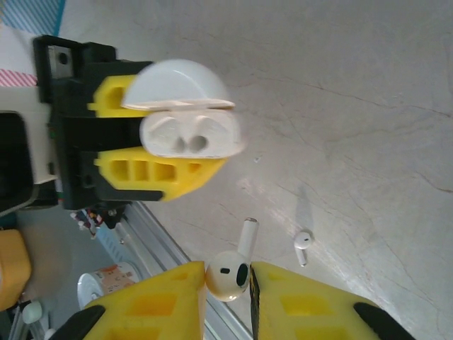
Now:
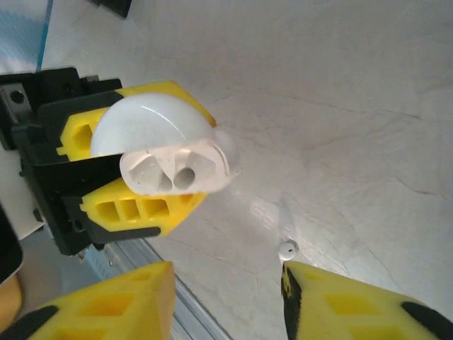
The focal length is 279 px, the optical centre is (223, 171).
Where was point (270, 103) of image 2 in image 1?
[296, 92]
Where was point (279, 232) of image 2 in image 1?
[296, 221]
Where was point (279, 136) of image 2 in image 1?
[303, 126]
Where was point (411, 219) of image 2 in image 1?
[432, 216]
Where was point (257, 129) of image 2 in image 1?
[281, 118]
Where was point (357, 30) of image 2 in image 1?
[393, 22]
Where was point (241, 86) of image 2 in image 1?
[267, 74]
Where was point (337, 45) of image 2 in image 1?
[370, 37]
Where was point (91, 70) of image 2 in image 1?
hidden
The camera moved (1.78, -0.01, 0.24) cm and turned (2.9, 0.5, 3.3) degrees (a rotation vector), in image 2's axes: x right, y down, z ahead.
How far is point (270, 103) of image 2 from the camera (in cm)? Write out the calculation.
Match in image 1: (296, 92)
Lens distortion: small
Without the rotation = (296, 92) rotated by (-2.9, -0.5, -3.3) degrees = (288, 103)
Shift in x = 288 - 270 = 18 px
Pixels from centre = 288 - 223 = 65 px
Depth = (focal length * move right - pixels from centre * move ahead) / shift = (279 * 1.78 - 65 * 0.24) / 18 = (496.62 - 15.6) / 18 = 481.02 / 18 = 26.7 cm
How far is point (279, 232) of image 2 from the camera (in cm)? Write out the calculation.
Match in image 1: (296, 221)
Lens distortion: small
Without the rotation = (296, 221) rotated by (-2.9, -0.5, -3.3) degrees = (297, 231)
Shift in x = 297 - 279 = 18 px
Pixels from centre = 297 - 223 = 74 px
Depth = (focal length * move right - pixels from centre * move ahead) / shift = (279 * 1.78 - 74 * 0.24) / 18 = (496.62 - 17.76) / 18 = 478.86 / 18 = 26.6 cm
